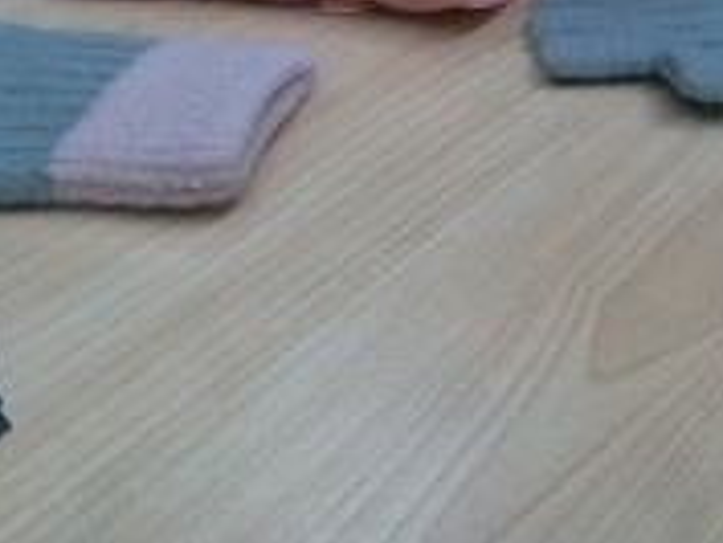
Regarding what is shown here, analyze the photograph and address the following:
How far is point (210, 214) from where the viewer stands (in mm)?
229

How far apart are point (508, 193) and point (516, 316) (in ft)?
0.156

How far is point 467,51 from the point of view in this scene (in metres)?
0.300

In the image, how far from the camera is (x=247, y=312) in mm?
198

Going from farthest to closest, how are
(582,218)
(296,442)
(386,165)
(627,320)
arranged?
1. (386,165)
2. (582,218)
3. (627,320)
4. (296,442)

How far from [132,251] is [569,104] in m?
0.138

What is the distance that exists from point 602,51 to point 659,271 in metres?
0.101

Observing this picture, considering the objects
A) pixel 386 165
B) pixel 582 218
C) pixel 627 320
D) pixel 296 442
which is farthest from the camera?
pixel 386 165

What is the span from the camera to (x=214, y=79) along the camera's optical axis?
25.2cm

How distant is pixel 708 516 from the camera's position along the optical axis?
6.10 inches

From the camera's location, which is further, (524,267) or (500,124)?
(500,124)

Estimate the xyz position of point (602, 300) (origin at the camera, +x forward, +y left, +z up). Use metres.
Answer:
(0.199, -0.053, -0.006)

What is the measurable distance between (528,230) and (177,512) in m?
0.110

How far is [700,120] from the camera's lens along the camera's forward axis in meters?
0.259

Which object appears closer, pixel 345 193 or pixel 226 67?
pixel 345 193

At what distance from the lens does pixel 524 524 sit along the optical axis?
0.507 feet

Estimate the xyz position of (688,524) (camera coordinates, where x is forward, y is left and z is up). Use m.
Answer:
(0.154, -0.055, -0.043)

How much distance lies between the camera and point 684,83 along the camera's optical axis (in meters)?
0.256

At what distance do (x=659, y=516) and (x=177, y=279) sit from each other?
0.378 ft

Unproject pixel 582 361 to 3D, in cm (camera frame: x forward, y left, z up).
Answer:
(18.5, -4.5, -1.8)

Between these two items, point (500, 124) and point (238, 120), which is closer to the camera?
point (238, 120)

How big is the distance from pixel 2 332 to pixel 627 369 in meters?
0.134

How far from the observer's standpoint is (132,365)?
0.611ft
